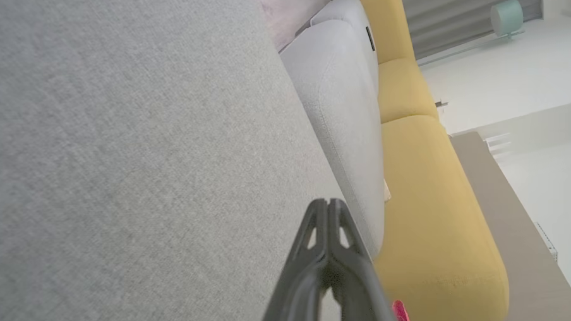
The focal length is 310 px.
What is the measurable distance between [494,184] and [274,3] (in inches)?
56.58

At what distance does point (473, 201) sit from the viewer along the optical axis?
1.039 m

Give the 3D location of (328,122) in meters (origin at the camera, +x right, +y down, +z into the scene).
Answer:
(0.097, -0.086, 0.697)

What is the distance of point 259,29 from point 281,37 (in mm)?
1324

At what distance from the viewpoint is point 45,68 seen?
5.68 inches

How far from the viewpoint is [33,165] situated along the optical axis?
131mm

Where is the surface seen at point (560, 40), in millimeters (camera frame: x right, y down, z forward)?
(2397, -1067, 2419)

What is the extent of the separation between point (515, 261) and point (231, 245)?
4.085 feet

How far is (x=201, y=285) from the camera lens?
18.3 cm

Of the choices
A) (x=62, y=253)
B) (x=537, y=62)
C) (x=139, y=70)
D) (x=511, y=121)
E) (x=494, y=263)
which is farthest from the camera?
(x=537, y=62)

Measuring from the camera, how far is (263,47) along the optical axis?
0.366 meters

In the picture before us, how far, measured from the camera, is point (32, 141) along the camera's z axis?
0.133m

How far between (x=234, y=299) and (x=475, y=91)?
2.639 m

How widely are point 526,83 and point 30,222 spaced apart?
2.728 meters

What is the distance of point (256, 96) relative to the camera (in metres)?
0.303

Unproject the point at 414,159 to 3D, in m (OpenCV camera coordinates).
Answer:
(0.569, -0.006, 1.316)

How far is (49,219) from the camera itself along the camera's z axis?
0.430ft

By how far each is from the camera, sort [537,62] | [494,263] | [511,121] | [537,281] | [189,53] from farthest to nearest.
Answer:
1. [537,62]
2. [511,121]
3. [537,281]
4. [494,263]
5. [189,53]

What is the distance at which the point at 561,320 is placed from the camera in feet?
2.602

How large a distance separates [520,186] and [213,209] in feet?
6.611

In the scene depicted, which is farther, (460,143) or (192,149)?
(460,143)

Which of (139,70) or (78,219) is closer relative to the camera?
(78,219)

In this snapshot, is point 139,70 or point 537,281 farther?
point 537,281
